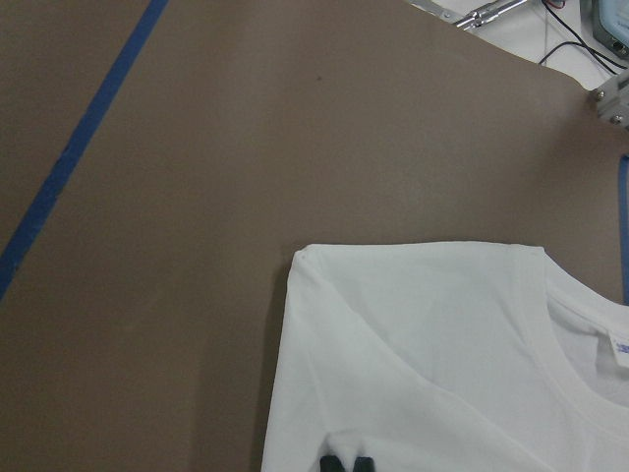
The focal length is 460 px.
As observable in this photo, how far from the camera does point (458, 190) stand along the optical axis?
0.336 metres

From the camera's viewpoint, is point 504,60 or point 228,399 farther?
point 504,60

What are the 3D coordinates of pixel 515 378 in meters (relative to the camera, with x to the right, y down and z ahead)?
(0.129, 0.090, 0.295)

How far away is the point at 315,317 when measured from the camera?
0.267 m

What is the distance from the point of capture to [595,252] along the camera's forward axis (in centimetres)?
35.7

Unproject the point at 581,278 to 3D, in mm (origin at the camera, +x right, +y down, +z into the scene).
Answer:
(201, 30, 345)

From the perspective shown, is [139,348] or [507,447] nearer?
[139,348]

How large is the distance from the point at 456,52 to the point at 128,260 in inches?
12.24

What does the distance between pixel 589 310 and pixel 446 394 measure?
0.143m

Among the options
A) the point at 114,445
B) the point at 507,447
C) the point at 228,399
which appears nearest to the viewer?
the point at 114,445

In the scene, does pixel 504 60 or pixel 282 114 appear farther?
pixel 504 60

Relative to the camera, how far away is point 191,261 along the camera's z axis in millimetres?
257

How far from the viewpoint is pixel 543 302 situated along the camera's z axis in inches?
12.66

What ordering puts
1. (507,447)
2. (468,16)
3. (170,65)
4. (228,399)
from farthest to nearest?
(468,16) > (170,65) > (507,447) > (228,399)

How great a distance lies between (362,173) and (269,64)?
0.101 metres

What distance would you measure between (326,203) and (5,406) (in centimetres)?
20.1

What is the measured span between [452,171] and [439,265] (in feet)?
0.256

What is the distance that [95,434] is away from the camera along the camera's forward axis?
215 millimetres

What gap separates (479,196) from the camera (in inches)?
13.39

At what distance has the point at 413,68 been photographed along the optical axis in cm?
36.4

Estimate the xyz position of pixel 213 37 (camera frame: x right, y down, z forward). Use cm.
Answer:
(-7.0, -13.8, 31.5)

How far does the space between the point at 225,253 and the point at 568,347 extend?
0.243 m

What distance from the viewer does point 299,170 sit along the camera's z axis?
0.300 metres
